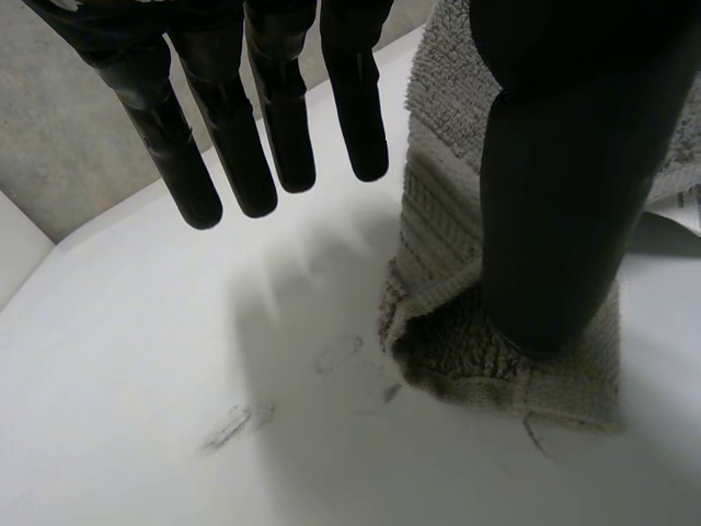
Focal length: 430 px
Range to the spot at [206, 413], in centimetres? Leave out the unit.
14.3

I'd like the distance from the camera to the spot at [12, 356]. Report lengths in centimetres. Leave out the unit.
29.0

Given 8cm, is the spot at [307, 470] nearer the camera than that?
No.

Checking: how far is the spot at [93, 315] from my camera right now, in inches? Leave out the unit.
10.8

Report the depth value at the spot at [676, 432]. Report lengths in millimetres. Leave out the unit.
81

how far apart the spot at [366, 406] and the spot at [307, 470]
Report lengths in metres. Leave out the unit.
0.022

